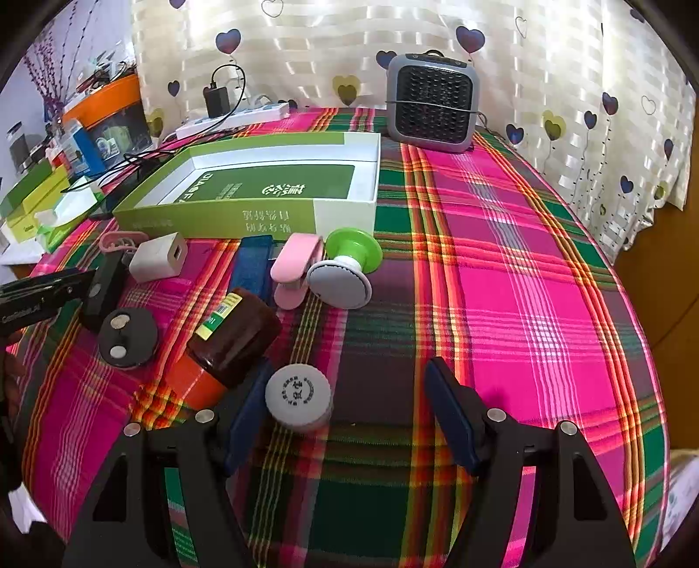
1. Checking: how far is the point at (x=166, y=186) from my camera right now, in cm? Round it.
Around 24 cm.
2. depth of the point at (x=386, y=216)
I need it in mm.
Around 200 mm.
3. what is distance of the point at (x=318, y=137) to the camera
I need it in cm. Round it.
Around 25 cm.
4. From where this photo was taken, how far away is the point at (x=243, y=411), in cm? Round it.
Around 8 cm.
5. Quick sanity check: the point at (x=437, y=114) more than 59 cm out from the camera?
No.
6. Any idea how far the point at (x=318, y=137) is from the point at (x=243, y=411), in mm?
Around 266 mm.
